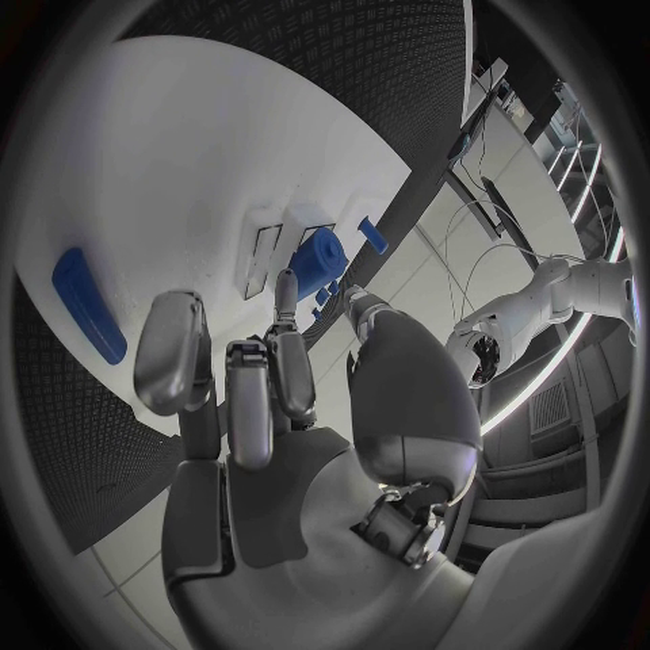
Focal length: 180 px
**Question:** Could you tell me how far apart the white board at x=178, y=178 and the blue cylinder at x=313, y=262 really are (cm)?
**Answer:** About 9.3 cm

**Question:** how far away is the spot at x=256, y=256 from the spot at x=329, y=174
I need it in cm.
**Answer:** About 7.7 cm

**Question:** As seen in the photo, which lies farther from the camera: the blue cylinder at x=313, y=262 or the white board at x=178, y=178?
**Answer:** The blue cylinder

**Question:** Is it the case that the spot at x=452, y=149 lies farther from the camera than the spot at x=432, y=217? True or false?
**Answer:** False

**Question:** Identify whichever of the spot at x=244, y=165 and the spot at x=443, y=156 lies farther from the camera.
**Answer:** The spot at x=443, y=156

